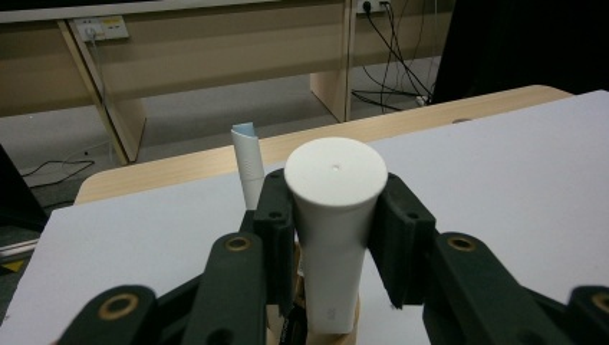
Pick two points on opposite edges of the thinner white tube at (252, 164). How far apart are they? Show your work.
True size ≈ 1.1 cm
Edges: (239, 168), (261, 163)
Size in pixels = √((261 - 239)² + (168 - 163)²) = 23 px
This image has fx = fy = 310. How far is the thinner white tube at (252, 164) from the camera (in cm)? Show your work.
Distance from the camera = focal length × true size / size in pixels = 310 × 1.1 / 23 = 14.8 cm
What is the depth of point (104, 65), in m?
1.37
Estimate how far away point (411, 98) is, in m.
2.07
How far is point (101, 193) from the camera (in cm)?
38.0
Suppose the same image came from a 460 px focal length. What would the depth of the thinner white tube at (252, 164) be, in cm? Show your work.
Distance from the camera = focal length × true size / size in pixels = 460 × 1.1 / 23 = 22.0 cm
